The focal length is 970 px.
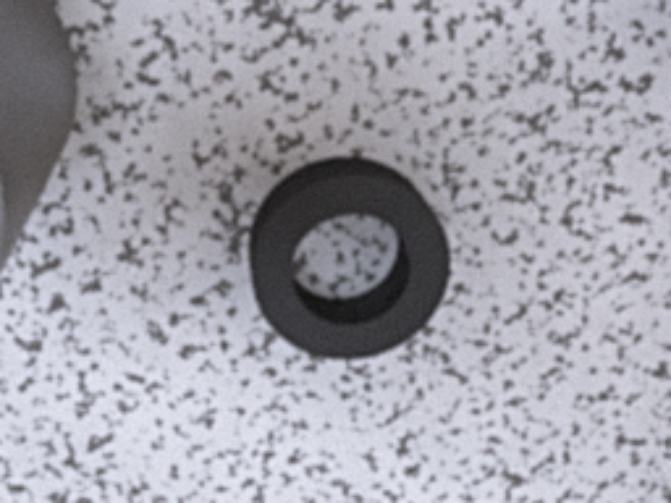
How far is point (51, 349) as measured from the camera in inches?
11.02

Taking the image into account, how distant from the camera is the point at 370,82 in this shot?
265 millimetres

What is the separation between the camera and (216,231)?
0.898 feet

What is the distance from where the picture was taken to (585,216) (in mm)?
287

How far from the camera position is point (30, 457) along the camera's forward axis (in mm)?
292

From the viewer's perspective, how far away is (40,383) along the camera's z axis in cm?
28.3

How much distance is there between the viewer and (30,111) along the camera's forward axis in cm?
18.5
